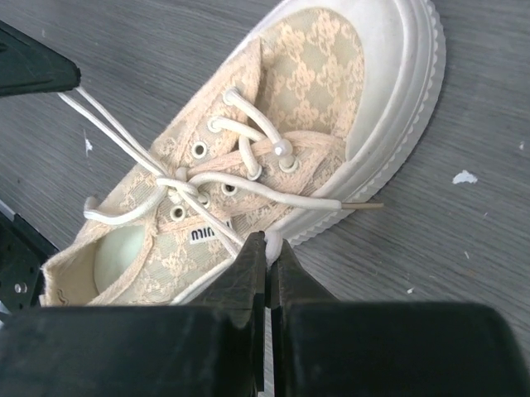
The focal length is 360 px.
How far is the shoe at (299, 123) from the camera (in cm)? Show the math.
Real size: about 18.0 cm
Edge pixels: (84, 214), (443, 64)
Size in the image = sqrt((443 - 84)^2 + (214 - 64)^2) = 389 px
Depth = focal length * real size / size in the image = 360 * 18.0 / 389 = 16.7 cm
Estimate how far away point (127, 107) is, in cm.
27.4
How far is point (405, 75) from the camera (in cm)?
14.0
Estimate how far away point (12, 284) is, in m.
0.334
